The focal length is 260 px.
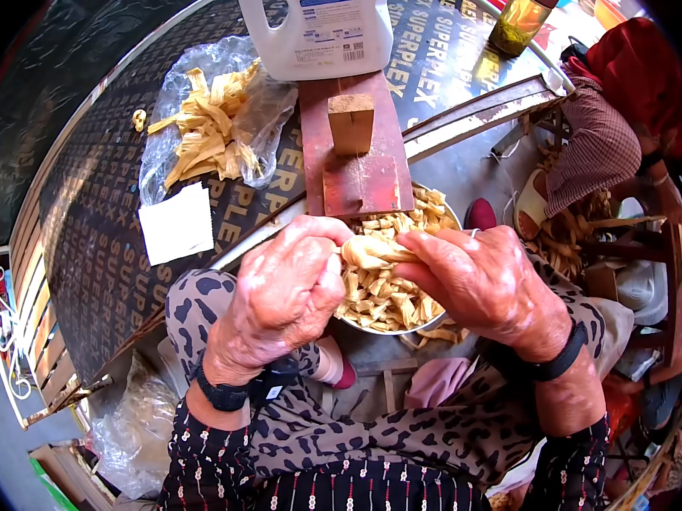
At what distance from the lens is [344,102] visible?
19.6 cm

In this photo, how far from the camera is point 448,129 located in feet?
1.012

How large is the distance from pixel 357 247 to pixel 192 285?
18.8 centimetres

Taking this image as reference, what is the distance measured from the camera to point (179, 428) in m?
0.205

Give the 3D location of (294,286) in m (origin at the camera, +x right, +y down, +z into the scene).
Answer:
(-0.025, 0.017, 0.141)

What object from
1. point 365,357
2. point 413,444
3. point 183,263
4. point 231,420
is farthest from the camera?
point 365,357

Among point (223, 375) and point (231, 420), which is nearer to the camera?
point (223, 375)

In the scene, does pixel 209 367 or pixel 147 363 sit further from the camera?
pixel 147 363

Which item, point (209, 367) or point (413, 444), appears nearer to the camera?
point (209, 367)

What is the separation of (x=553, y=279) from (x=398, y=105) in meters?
0.324

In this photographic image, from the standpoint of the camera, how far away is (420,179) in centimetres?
68.7

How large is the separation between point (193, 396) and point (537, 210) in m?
0.885

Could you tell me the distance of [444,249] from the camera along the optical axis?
0.140 metres

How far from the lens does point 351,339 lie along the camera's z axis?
657mm

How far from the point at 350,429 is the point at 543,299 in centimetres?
28.7

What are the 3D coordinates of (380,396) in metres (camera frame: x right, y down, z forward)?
(0.115, 0.405, 0.672)

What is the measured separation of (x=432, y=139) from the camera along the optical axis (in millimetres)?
308

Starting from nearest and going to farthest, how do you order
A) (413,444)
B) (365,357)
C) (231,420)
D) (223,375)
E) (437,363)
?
1. (223,375)
2. (231,420)
3. (413,444)
4. (437,363)
5. (365,357)

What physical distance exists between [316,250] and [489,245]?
0.102 metres

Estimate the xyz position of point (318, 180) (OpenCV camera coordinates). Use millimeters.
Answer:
(-26, -85, 290)

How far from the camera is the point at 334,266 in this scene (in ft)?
0.559

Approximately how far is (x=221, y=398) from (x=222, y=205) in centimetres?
23.2

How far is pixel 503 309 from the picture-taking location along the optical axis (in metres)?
0.118
